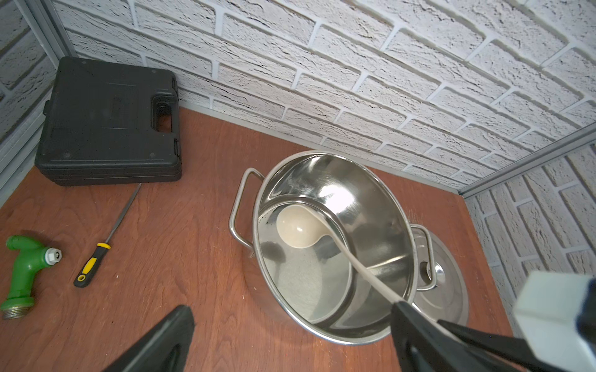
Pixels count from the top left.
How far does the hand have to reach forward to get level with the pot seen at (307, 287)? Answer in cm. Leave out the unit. 22.3
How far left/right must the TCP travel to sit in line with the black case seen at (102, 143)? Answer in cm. left by 31.2
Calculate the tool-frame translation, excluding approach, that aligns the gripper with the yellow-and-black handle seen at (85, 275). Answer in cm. left by 30.5; down by 15.3
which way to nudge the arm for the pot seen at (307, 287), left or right right
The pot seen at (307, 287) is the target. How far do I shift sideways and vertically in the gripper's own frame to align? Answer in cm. right by 2.7; down by 25.4
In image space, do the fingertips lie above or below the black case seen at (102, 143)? below
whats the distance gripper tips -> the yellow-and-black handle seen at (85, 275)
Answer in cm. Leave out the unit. 37.7
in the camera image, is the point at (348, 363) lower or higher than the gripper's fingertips lower
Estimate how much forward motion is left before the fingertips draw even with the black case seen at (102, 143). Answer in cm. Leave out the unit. 27.5
